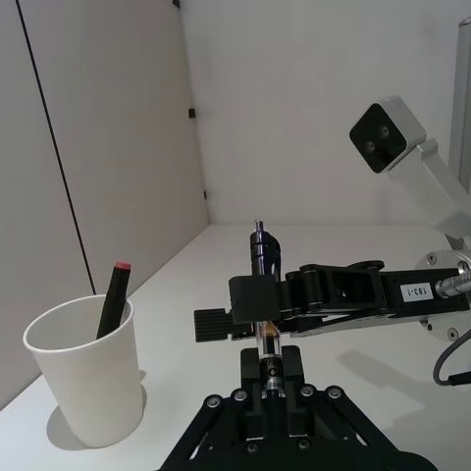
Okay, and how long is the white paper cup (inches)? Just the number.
5.0
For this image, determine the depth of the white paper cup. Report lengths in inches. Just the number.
11.7
